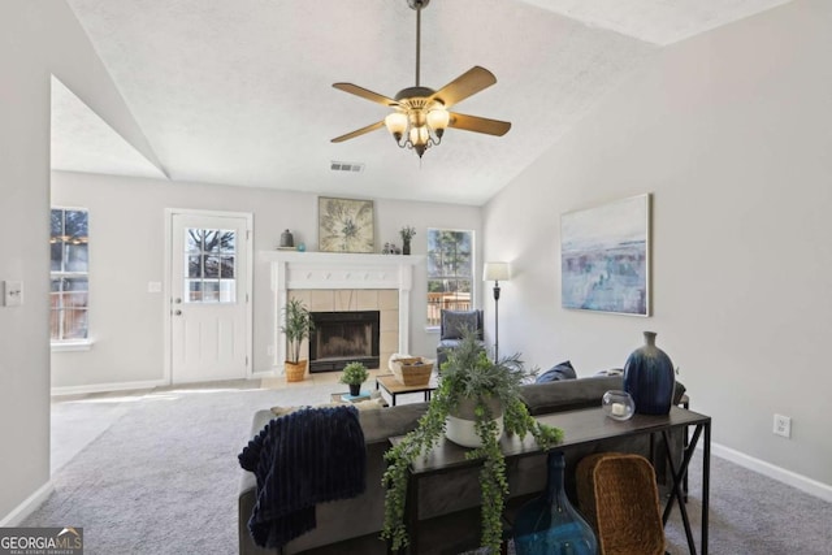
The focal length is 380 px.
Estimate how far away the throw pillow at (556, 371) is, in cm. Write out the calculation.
Edge pixels: (535, 379), (576, 374)
Actual size ≈ 25.9 cm
Size in pixels = √((576 − 535)² + (379 − 374)²) = 41 px
Depth = focal length × actual size / size in pixels = 380 × 25.9 / 41 = 240.0 cm
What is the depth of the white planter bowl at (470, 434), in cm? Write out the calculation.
Edge pixels: (444, 432), (504, 432)
Actual size ≈ 20.7 cm
Size in pixels = 504 − 444 = 60 px
Depth = focal length × actual size / size in pixels = 380 × 20.7 / 60 = 131.1 cm
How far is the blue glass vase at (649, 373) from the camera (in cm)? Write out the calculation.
Edge pixels: (653, 331), (643, 415)
Actual size ≈ 37.4 cm
Size in pixels = √((653 − 643)² + (415 − 331)²) = 85 px
Depth = focal length × actual size / size in pixels = 380 × 37.4 / 85 = 167.2 cm
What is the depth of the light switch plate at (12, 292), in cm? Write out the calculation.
Edge pixels: (11, 280), (11, 307)
Actual size ≈ 13.9 cm
Size in pixels = 307 − 280 = 27 px
Depth = focal length × actual size / size in pixels = 380 × 13.9 / 27 = 195.6 cm
